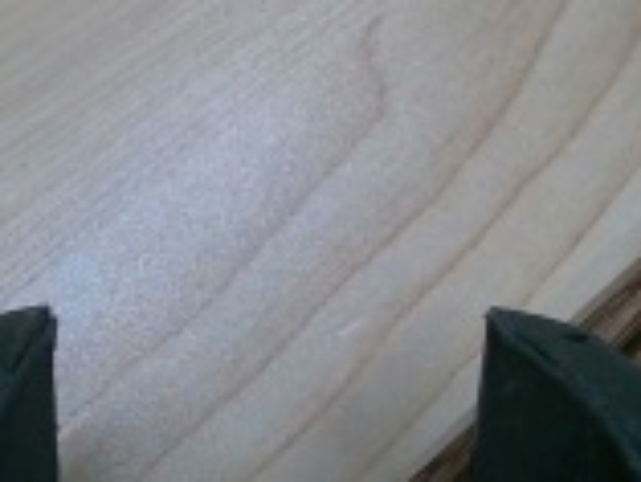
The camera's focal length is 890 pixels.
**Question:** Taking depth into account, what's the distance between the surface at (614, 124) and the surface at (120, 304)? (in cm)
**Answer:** 8.1 cm.

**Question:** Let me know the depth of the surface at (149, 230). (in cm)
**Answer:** 12.5 cm.

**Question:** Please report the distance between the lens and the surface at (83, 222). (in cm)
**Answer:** 12.4 cm.

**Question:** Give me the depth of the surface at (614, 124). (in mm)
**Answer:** 147 mm.

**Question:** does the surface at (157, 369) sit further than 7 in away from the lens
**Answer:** No.

